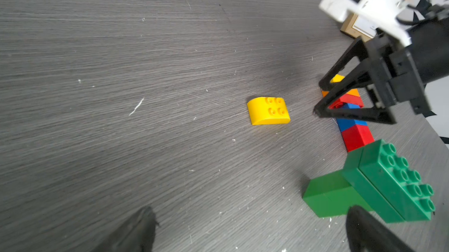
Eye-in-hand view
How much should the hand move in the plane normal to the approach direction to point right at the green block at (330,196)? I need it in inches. To center the green block at (330,196) on the tool axis, the gripper moves 3.6 inches right and 3.7 inches down.
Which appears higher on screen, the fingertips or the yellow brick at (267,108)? The yellow brick at (267,108) is higher in the photo.
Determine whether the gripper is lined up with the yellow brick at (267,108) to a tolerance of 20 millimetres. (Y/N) N.
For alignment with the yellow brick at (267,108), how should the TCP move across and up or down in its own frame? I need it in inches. The alignment correction needed for the yellow brick at (267,108) in gripper coordinates is 1.1 inches right and 1.5 inches down.
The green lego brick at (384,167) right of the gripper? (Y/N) Y.
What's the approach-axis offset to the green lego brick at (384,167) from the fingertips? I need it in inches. The green lego brick at (384,167) is 2.6 inches ahead.
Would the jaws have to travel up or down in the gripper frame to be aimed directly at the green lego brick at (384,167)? In the end effector's frame, pointing straight at the green lego brick at (384,167) requires the gripper to move down.
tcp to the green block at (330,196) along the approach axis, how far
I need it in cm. Close to 9.0 centimetres.
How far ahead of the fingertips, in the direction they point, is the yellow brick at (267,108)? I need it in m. 0.179 metres.
